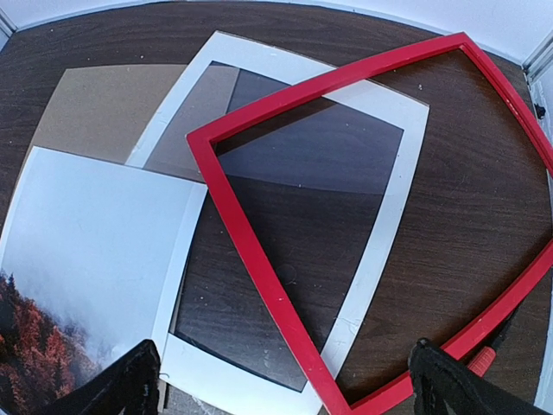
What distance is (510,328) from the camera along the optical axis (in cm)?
24.8

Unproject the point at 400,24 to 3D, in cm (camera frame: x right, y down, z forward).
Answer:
(18.3, -27.7, 36.4)

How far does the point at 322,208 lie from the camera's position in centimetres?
29.0

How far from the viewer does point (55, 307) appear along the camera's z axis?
0.259 metres

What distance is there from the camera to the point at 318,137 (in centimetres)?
31.1

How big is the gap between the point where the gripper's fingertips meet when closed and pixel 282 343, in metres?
0.177

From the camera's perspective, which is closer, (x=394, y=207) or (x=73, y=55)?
(x=394, y=207)

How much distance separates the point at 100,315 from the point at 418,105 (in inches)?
17.38

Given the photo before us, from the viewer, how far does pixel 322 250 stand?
27.8cm

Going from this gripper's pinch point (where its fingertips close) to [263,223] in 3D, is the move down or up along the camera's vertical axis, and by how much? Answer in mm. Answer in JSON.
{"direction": "up", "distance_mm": 37}

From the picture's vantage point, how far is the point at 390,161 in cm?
30.2

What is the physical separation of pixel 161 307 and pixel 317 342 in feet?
0.510

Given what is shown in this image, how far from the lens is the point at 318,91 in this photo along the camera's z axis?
30.1 centimetres

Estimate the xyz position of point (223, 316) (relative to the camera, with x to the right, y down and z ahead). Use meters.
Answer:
(-0.054, 0.105, 0.261)

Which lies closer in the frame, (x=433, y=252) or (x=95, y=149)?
(x=433, y=252)

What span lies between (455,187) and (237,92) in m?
0.277

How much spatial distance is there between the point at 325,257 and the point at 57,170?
0.351 metres

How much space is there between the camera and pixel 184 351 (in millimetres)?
250

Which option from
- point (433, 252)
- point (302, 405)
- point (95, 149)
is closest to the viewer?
point (302, 405)

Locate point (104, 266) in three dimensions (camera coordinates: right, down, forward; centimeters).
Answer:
(-18.9, 6.6, 27.2)

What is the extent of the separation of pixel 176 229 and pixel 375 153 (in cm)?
22.4

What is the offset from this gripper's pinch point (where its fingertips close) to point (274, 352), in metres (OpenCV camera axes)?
(-0.008, 0.082, 0.159)

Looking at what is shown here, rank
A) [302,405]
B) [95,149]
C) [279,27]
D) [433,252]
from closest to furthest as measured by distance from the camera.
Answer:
[302,405]
[433,252]
[95,149]
[279,27]

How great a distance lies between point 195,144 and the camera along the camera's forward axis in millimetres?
285

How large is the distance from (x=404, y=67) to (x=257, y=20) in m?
0.219

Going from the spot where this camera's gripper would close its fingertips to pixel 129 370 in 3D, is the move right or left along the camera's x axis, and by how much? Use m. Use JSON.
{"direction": "left", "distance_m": 0.048}

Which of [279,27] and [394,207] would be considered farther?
[279,27]
